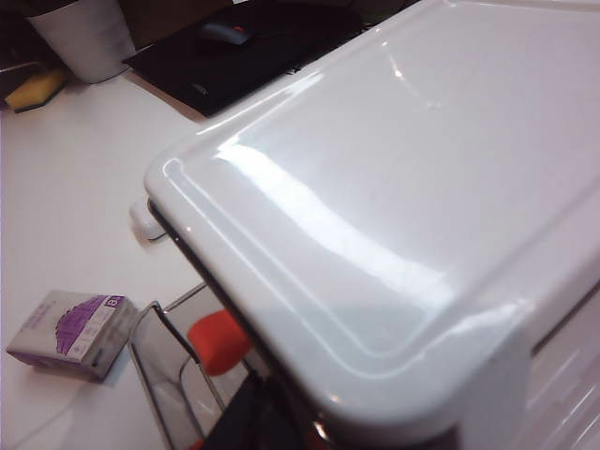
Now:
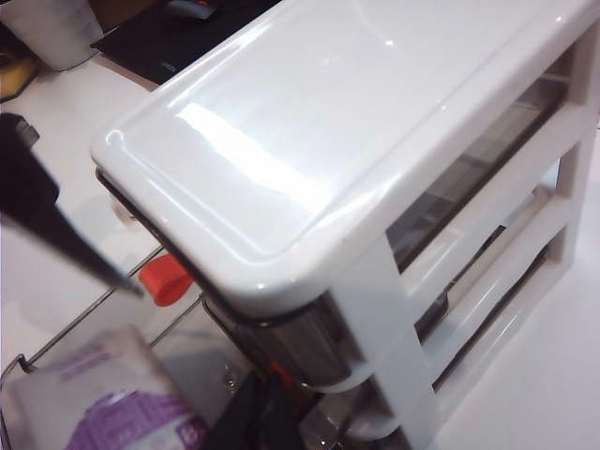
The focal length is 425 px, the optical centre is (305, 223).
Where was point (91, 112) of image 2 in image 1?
[118, 128]
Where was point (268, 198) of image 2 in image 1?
[365, 275]
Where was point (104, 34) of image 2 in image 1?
[137, 51]
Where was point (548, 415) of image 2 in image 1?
out of view
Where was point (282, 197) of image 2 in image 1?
[384, 277]
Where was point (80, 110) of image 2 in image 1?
[107, 124]
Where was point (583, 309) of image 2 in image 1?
out of view
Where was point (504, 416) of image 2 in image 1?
out of view
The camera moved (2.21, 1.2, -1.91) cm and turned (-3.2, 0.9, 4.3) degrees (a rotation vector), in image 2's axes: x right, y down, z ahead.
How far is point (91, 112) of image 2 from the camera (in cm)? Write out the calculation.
Same point in image 1: (118, 128)
Lens distortion: small
Without the rotation = (118, 128) rotated by (3.2, -0.9, -4.3) degrees = (100, 117)
Parallax in x = 100 - 91 = 9 px, too small to triangulate
Depth by eye: about 62.2 cm
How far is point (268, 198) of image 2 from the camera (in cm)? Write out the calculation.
Same point in image 1: (365, 275)
Lens distortion: small
Without the rotation = (365, 275) rotated by (3.2, -0.9, -4.3) degrees = (361, 247)
Parallax in x = 361 - 268 = 93 px
Pixels from centre = 361 - 305 = 56 px
Depth = (focal length * move right - pixels from centre * move ahead) / parallax = (425 * 2.21 - 56 * (-1.91)) / 93 = (939.25 - (-106.96)) / 93 = 1046.21 / 93 = 11.2 cm
